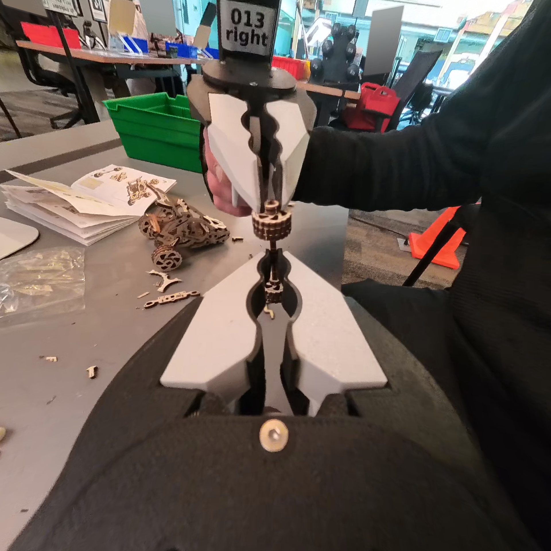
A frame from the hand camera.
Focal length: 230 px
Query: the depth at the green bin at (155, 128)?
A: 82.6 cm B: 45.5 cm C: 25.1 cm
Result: B
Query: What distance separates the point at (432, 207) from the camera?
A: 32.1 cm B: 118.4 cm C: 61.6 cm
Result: A
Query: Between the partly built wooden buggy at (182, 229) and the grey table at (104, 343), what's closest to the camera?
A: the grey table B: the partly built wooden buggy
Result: A
